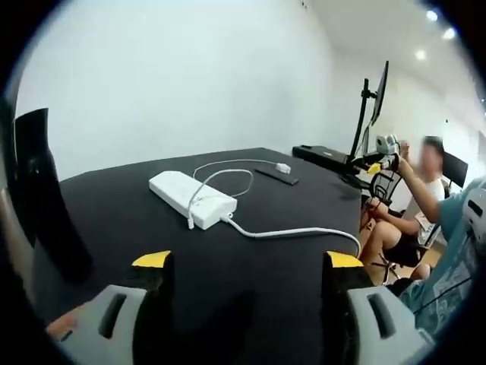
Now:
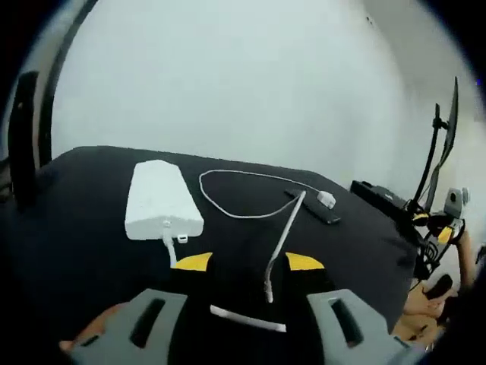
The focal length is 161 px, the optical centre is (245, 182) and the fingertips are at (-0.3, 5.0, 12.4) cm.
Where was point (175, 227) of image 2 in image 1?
[226, 209]
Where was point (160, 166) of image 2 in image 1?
[174, 175]
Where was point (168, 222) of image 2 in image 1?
[223, 207]
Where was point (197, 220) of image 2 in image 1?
[233, 201]
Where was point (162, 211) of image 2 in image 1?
[217, 202]
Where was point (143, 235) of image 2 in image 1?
[211, 223]
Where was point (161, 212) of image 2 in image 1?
[217, 203]
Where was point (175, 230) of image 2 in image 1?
[226, 211]
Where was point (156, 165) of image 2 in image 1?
[171, 175]
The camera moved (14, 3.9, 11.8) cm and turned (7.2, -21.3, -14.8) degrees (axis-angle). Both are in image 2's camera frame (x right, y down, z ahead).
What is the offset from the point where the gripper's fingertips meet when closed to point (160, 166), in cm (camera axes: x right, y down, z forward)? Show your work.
Same point in image 1: (174, 175)
Lens distortion: small
With the camera's turn undone = (174, 175) rotated by (-7.2, 21.3, 14.8) degrees = (239, 186)
Shift in x = 239 - 160 = 79 px
Pixels from centre = 239 - 245 = -6 px
Depth = (focal length · move right - pixels from centre · move ahead) / shift = (161 · 14 - (-6) · 11.8) / 79 = (2254 - (-70.8)) / 79 = 2324.8 / 79 = 29.4 cm
Right of the camera ≈ -17.3 cm
Down from the camera ≈ -3.4 cm
Offset = (right, down, depth) - fingertips = (-17.3, -3.4, 29.4) - (-0.3, 5.0, 12.4) = (-17.0, -8.4, 17.0) cm
Is that point where the fingertips would close? no
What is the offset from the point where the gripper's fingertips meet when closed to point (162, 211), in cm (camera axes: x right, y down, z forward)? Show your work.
Same point in image 1: (217, 202)
Lens distortion: large, but it has little effect on this depth
With the camera's turn undone = (217, 202) rotated by (-7.2, 21.3, 14.8) degrees = (270, 223)
Shift in x = 270 - 162 = 108 px
Pixels from centre = 270 - 245 = 25 px
Depth = (focal length · move right - pixels from centre · move ahead) / shift = (161 · 14 - 25 · 11.8) / 108 = (2254 - 295) / 108 = 1959 / 108 = 18.1 cm
Right of the camera ≈ -10.4 cm
Down from the camera ≈ 3.6 cm
Offset = (right, down, depth) - fingertips = (-10.4, 3.6, 18.1) - (-0.3, 5.0, 12.4) = (-10.1, -1.4, 5.7) cm
Is that point where the fingertips would close? no
